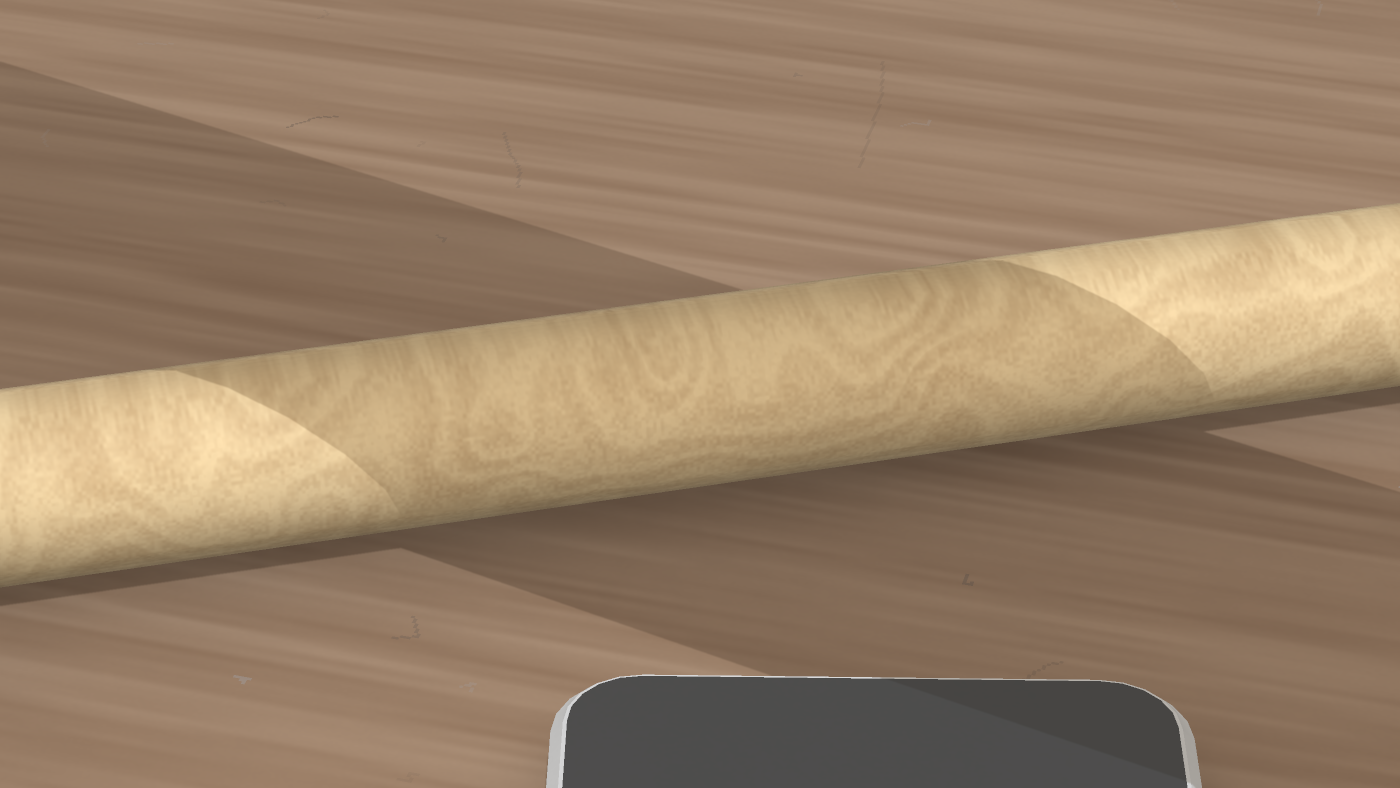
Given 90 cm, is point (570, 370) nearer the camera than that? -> yes
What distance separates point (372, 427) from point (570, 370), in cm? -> about 2.7 cm
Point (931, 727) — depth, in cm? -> about 44.0 cm
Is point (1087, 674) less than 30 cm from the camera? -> no
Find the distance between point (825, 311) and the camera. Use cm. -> about 48.6 cm
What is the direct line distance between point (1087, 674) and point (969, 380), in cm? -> about 4.6 cm
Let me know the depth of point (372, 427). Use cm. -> about 47.0 cm
